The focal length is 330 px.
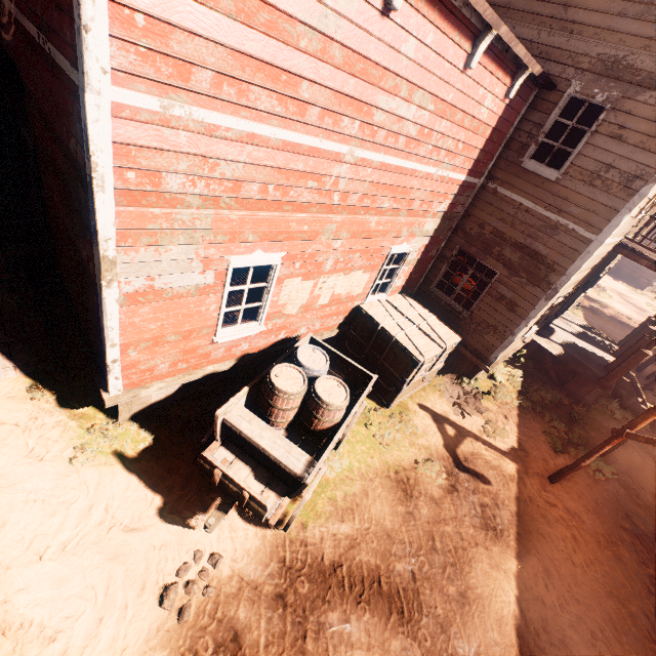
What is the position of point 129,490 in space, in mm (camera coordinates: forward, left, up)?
(5012, 3031, -2482)

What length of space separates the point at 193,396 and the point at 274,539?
301 centimetres

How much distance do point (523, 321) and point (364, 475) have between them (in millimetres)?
5660

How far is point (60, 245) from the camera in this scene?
5477 mm

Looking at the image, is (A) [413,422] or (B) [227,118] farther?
(A) [413,422]

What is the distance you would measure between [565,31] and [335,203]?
6526 mm

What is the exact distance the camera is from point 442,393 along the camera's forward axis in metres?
9.43

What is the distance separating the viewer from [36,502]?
4.54m

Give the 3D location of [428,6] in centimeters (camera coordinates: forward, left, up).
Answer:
(412, -127, 404)

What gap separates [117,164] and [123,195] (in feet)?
1.02

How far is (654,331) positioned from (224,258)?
46.4 feet

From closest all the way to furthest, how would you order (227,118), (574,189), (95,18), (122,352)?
(95,18) < (227,118) < (122,352) < (574,189)

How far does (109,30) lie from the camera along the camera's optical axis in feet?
8.32

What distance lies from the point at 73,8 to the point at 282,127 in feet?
6.56

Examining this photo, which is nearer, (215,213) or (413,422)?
(215,213)

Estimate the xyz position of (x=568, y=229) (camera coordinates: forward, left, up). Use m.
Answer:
(7.46, -5.46, 2.25)

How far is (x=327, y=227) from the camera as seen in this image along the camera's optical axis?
559cm

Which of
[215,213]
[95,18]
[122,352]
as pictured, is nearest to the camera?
[95,18]

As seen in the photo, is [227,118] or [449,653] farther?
[449,653]

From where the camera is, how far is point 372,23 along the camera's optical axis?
150 inches

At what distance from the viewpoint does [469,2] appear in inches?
175

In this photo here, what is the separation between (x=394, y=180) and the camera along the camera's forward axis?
593 cm

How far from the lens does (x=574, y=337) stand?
44.5 ft
